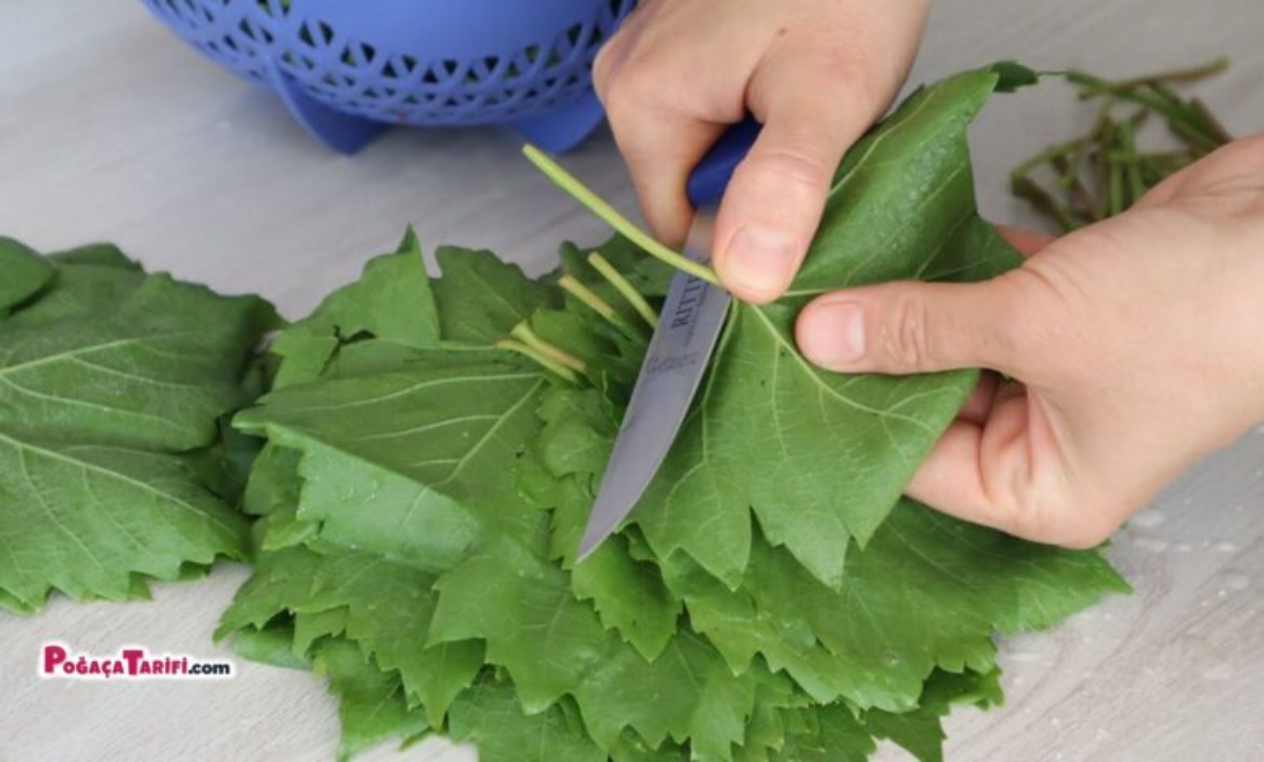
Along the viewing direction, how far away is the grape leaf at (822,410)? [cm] I'd estimate 55.4cm.
